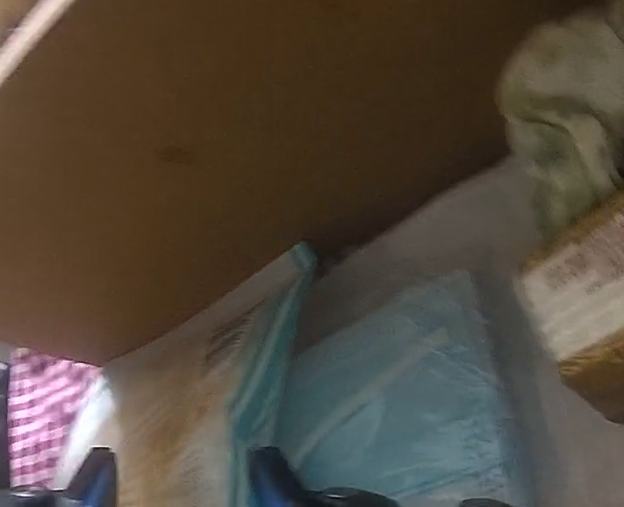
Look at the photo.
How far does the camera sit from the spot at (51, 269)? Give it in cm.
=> ~18.0 cm
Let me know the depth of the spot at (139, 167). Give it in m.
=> ~0.146 m
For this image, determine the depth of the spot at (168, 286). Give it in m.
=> ~0.197 m
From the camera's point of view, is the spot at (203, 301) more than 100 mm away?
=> yes
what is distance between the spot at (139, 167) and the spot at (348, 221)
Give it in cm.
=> ~6.0 cm
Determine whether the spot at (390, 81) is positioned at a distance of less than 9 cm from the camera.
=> no
